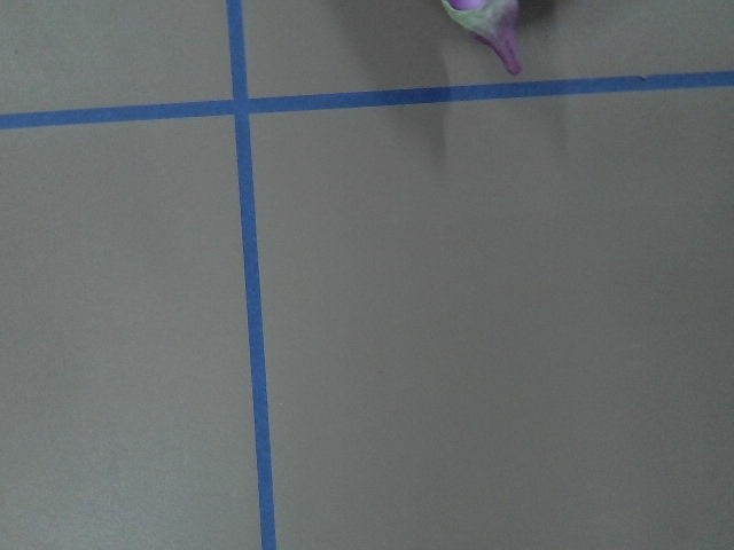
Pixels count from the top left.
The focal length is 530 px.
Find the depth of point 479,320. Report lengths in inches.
14.2 inches
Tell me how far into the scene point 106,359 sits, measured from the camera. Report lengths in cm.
37.0 centimeters
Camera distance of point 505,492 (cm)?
36.5 centimeters
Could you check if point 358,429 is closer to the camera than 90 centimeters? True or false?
true
